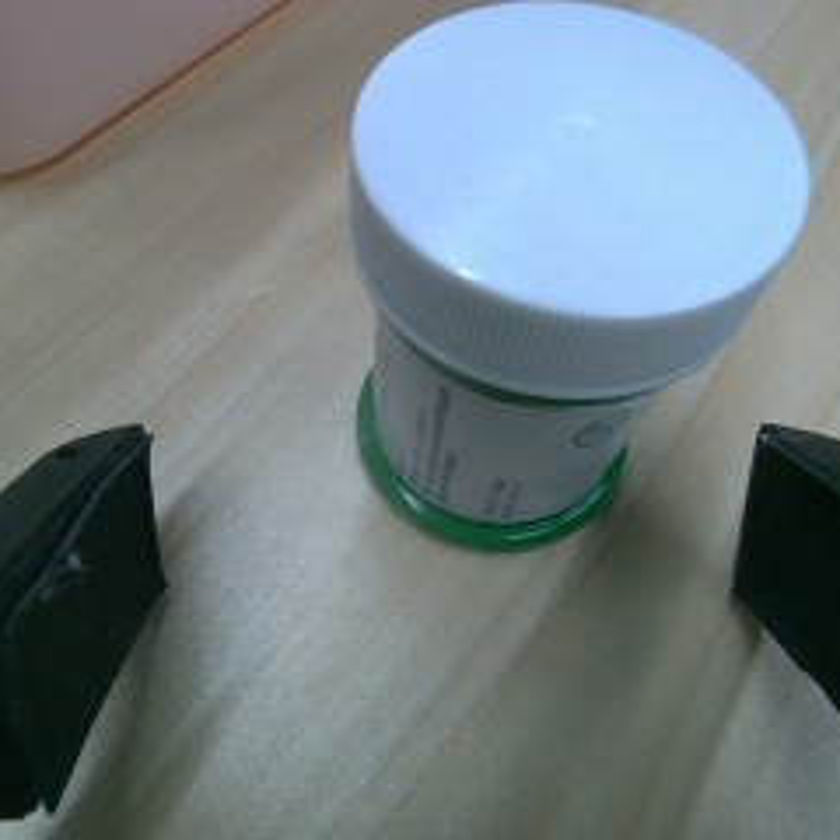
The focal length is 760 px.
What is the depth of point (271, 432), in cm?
11.5
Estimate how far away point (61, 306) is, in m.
0.126
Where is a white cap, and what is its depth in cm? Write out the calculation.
Position in the image: (579, 204)
Opposite edges: (351, 201), (806, 201)
Apparent size = 806 − 351 = 455 px
Real size ≈ 3.9 cm
Depth = focal length × real size ÷ apparent size = 760 × 3.9 ÷ 455 = 6.5 cm
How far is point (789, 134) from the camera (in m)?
0.068
